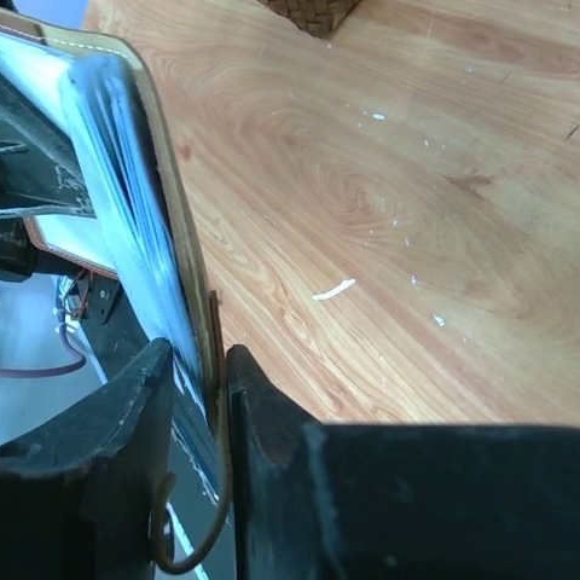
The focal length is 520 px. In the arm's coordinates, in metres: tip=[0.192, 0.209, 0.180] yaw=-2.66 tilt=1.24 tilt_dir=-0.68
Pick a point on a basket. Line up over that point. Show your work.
Basket: pixel (314, 24)
Going straight down, the gripper lands at: (464, 359)
Offset right in the picture ≈ -0.068 m
Offset up in the picture ≈ 0.213 m
Picture right, in the arm's axes = (cos(yaw), sin(yaw)) = (cos(-2.66), sin(-2.66)) = (-0.886, -0.463)
Picture up, in the arm's axes = (-sin(yaw), cos(yaw)) = (0.463, -0.886)
Move = offset right × picture right + offset up × picture up = -0.068 × (-0.886, -0.463) + 0.213 × (0.463, -0.886) = (0.159, -0.157) m
Goal = tip + move = (0.192, 0.209) + (0.159, -0.157) = (0.351, 0.052) m
Distance to move = √(0.159² + (-0.157)²) = 0.223 m
Lined up before moving (within 0.02 m)? 0.223 ≥ 0.02, so no
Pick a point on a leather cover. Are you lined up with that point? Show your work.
Leather cover: pixel (79, 42)
Going straight down, the gripper lands at: (464, 359)
Offset right in the picture ≈ 0.005 m (measured parallel to the ground, though from here the point appears left of the landing spot)
Offset up in the picture ≈ 0.076 m
Picture right, in the arm's axes = (cos(yaw), sin(yaw)) = (cos(-2.66), sin(-2.66)) = (-0.886, -0.463)
Picture up, in the arm's axes = (-sin(yaw), cos(yaw)) = (0.463, -0.886)
Move = offset right × picture right + offset up × picture up = 0.005 × (-0.886, -0.463) + 0.076 × (0.463, -0.886) = (0.031, -0.070) m
Goal = tip + move = (0.192, 0.209) + (0.031, -0.070) = (0.223, 0.139) m
Distance to move = √(0.031² + (-0.070)²) = 0.077 m
Lined up (within 0.02 m)? 0.077 ≥ 0.02, so no
